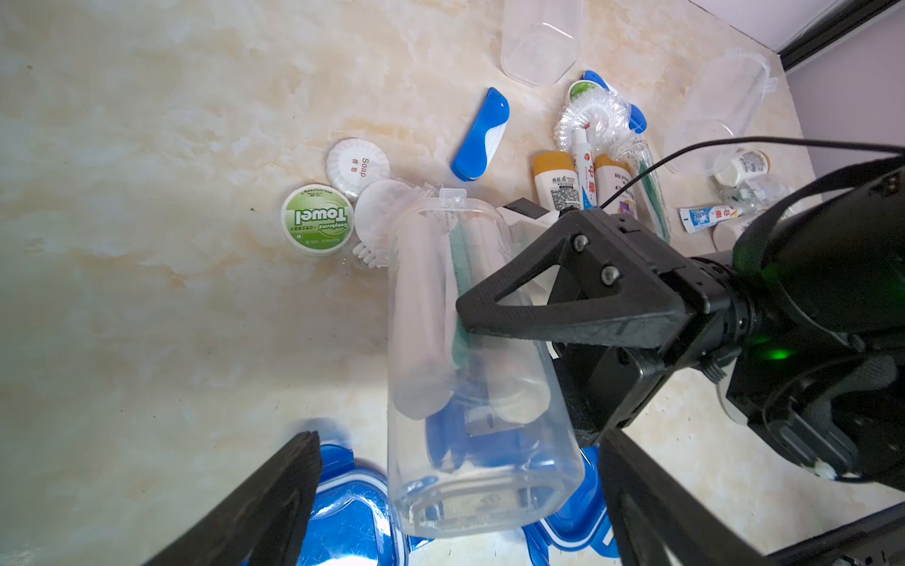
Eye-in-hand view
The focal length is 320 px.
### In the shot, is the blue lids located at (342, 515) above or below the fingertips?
Below.

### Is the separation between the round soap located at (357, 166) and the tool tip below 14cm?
No.

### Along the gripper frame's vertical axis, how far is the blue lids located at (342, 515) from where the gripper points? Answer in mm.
Down: 119mm.

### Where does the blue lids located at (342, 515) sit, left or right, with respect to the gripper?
Left.

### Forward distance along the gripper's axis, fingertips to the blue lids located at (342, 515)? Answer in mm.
45mm.

